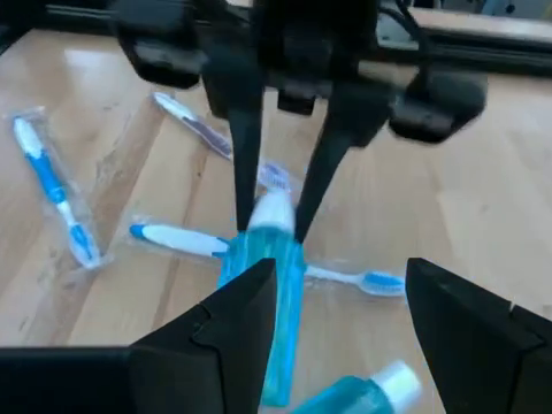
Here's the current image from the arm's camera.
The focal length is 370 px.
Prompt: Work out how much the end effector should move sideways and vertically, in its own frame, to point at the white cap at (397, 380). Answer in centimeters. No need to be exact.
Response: 3 centimeters right, then 9 centimeters down

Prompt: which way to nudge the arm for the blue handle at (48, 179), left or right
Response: left

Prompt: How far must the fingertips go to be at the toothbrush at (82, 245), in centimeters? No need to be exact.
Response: about 18 centimeters

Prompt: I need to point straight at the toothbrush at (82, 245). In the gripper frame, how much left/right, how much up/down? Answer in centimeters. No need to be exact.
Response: 14 centimeters left, then 4 centimeters down

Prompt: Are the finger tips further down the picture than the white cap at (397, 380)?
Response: no

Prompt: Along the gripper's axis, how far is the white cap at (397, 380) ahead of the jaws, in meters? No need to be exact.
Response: about 0.04 meters

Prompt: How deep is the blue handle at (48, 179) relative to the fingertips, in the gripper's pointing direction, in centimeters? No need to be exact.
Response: about 15 centimeters

